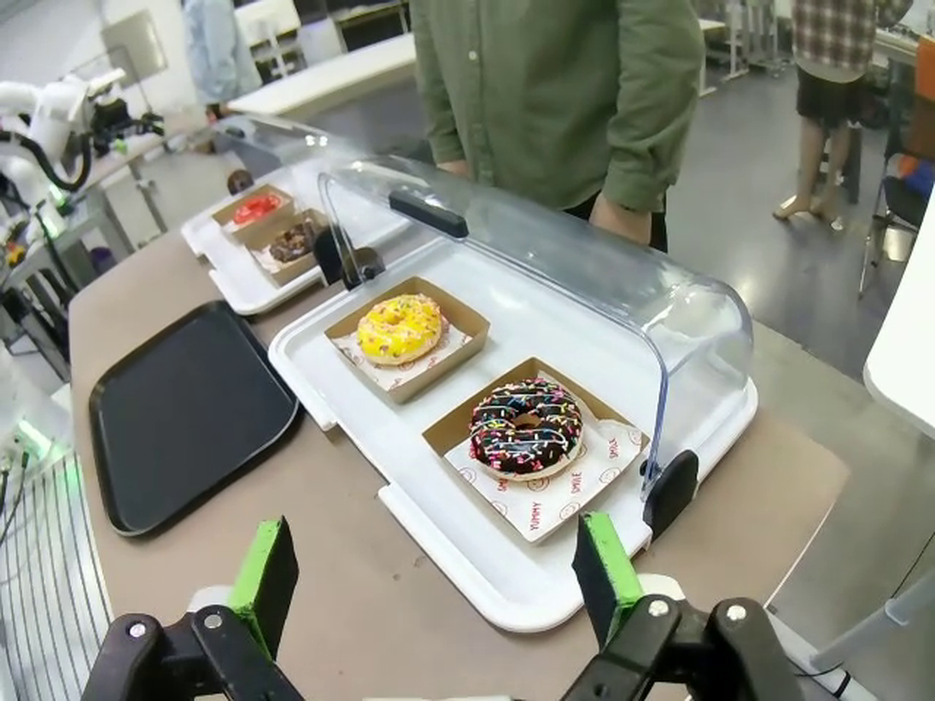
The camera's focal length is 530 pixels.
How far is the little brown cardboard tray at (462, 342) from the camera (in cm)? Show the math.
Real span ≈ 12.8 cm
Opposite edges: (357, 371), (460, 301)
Apparent span = √((460 − 357)² + (371 − 301)²) = 125 px
Distance = focal length × real span / apparent span = 530 × 12.8 / 125 = 54.3 cm
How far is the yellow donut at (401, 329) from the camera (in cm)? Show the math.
Real span ≈ 8.6 cm
Opposite edges: (359, 345), (440, 315)
Apparent span = √((440 − 359)² + (345 − 315)²) = 86 px
Distance = focal length × real span / apparent span = 530 × 8.6 / 86 = 53.0 cm
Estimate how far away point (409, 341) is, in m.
0.51
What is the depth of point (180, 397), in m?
0.59
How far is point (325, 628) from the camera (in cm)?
38.0
